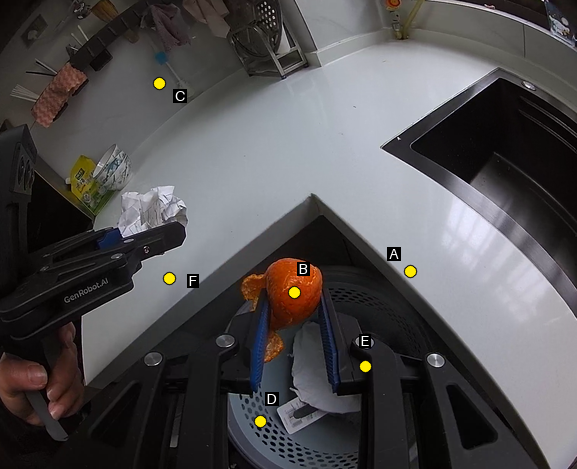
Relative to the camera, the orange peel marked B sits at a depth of 9.8 centimeters.
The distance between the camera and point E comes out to 6.5 centimeters.
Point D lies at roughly 24.3 centimeters from the camera.
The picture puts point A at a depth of 15.7 centimeters.
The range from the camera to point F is 25.8 centimeters.
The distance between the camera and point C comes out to 49.8 centimeters.
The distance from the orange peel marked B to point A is 10.7 centimeters.
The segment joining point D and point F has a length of 22.6 centimeters.
